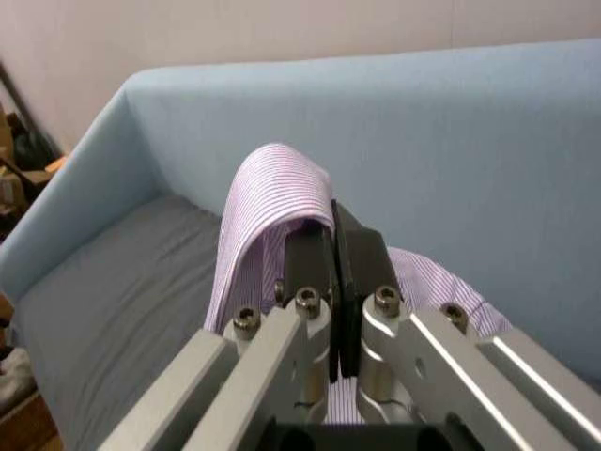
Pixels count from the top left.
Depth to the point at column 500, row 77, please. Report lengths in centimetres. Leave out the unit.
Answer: 46.4
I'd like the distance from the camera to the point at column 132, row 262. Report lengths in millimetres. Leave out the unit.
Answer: 994
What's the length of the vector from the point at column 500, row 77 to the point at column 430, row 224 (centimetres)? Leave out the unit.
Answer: 22.8
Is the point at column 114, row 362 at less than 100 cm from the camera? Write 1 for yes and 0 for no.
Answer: 1
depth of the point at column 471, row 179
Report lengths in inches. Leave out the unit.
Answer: 20.6
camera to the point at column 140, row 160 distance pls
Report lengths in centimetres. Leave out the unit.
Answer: 128.6
